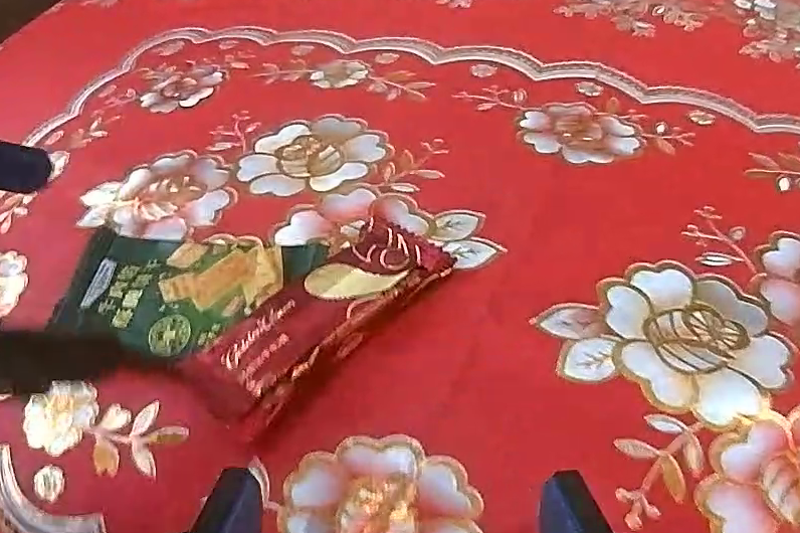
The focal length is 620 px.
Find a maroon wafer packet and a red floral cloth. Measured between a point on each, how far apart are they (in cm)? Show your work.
Maroon wafer packet: at (319, 317), depth ≈ 17.1 cm
Red floral cloth: at (794, 267), depth ≈ 17.7 cm
Gap across the image ≈ 15.6 cm
Depth gap = 17.7 − 17.1 = 0.6 cm
Straight-line distance = √(gap across the image² + depth gap²) = √(15.6² + 0.6²) = 15.6 cm
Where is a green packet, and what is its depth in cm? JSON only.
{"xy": [168, 299], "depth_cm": 18.8}
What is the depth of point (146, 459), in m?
0.167
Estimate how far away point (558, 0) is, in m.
0.305
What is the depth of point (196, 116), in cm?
27.3
